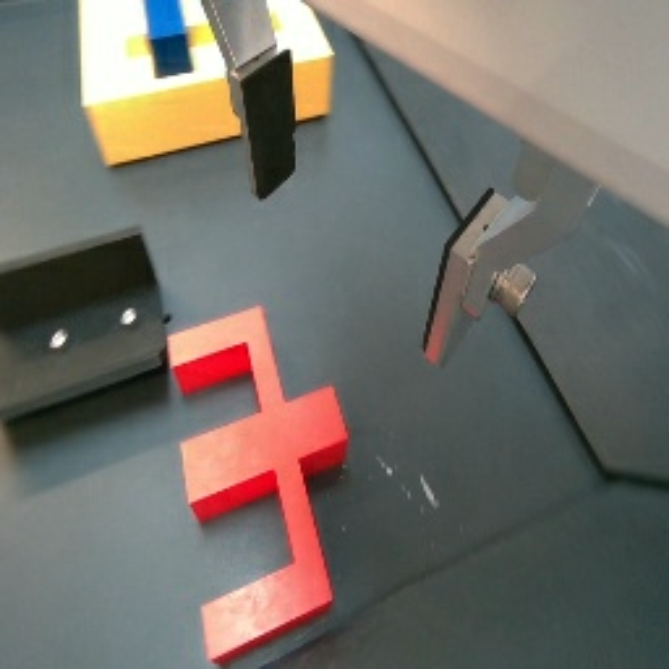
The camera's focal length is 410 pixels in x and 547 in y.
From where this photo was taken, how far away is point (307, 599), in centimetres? Roughly 21.6 centimetres.
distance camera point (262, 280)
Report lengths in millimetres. It's roughly 346 millimetres from the lens.
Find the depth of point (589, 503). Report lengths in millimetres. The depth is 265 millimetres.
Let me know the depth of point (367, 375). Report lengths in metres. Estimated at 0.312 metres.
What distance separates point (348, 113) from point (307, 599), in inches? Approximately 14.8 inches.
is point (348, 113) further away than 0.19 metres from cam Yes
